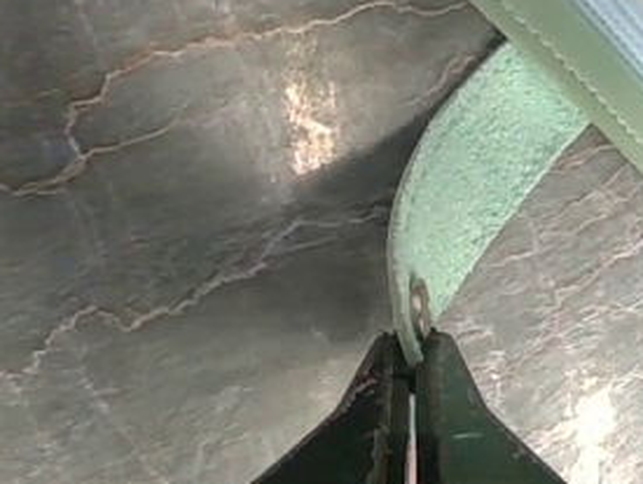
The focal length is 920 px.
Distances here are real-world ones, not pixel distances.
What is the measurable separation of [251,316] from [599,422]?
0.262 feet

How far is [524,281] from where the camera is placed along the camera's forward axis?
162 millimetres

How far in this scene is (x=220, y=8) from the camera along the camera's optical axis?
127 mm

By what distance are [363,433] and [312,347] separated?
5.1 centimetres

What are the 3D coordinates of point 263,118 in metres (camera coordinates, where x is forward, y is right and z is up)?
(0.135, -0.008, 0.018)

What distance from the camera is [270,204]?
0.460ft

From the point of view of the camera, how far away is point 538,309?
0.165 m

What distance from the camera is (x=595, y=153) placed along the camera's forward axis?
15.6cm

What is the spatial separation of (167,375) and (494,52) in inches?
2.81

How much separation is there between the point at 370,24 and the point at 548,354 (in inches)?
2.87

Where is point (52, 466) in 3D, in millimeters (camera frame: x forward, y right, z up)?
(145, -41, -34)

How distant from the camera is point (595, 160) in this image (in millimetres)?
157

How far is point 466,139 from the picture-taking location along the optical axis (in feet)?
0.471

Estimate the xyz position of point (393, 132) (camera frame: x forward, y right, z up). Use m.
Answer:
(0.143, 0.012, 0.017)

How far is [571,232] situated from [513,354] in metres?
0.025

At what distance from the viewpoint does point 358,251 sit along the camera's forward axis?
0.148 meters

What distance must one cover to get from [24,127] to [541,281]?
3.54 inches

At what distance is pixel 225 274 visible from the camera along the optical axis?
0.467ft
